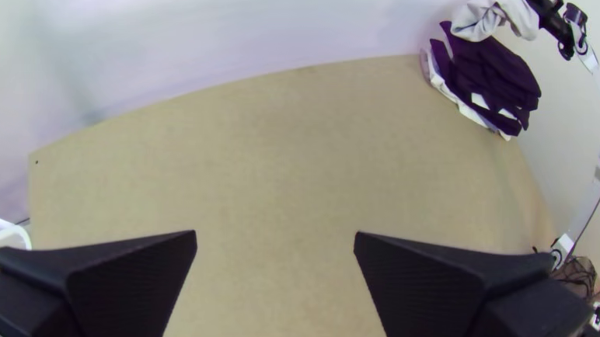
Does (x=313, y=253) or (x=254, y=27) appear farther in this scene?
(x=254, y=27)

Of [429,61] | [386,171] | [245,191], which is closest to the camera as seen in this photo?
[245,191]

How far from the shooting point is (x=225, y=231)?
365mm

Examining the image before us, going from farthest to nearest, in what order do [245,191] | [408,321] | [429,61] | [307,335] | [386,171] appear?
[429,61] → [386,171] → [245,191] → [307,335] → [408,321]

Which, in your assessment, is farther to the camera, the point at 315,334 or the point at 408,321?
the point at 315,334

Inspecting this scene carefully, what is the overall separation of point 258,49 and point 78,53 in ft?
1.234

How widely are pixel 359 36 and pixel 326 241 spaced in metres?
0.552

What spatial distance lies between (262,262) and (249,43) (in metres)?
0.434

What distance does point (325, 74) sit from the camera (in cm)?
54.0

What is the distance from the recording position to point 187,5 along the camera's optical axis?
374 millimetres

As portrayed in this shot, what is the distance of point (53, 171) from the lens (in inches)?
12.73

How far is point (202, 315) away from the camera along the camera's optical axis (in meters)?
0.306

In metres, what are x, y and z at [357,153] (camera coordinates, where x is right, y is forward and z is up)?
(0.102, 0.471, 0.027)

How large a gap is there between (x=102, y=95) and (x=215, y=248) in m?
0.393

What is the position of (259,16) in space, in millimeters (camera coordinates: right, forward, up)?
(-74, 471, 305)

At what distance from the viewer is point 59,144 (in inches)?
13.57

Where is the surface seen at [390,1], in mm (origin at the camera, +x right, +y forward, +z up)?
(246, 571, 432)

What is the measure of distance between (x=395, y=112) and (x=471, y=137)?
0.238m

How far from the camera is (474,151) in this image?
56.3cm

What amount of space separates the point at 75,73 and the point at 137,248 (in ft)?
1.638

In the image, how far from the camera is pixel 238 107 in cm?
45.8

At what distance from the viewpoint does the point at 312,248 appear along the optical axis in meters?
0.382

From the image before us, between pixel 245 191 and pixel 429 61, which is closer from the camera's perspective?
pixel 245 191
